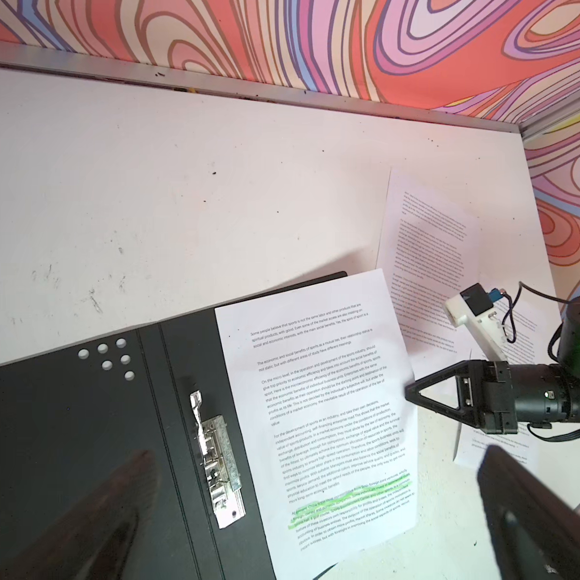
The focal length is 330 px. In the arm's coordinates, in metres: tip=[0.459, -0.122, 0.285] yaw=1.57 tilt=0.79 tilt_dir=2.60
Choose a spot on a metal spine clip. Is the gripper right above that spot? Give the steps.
Metal spine clip: at (218, 462)
Spot straight below the gripper: (184, 388)
Gap right in the image ≈ 0.037 m
Gap up in the image ≈ -0.070 m
Image right, in the arm's axes = (cos(yaw), sin(yaw)) = (cos(1.57), sin(1.57)) = (0.001, 1.000)
Image up, in the arm's axes = (-sin(yaw), cos(yaw)) = (-1.000, 0.001)
Move = gap right * image right + gap up * image up = 0.037 * (0.001, 1.000) + (-0.070) * (-1.000, 0.001) = (0.070, 0.037) m
New position = tip + move = (0.459, -0.122) + (0.070, 0.037) = (0.529, -0.085) m
Length of the move = sqrt(0.070^2 + 0.037^2) = 0.079 m
Lined up (within 0.02 m)? 0.079 >= 0.02, so no
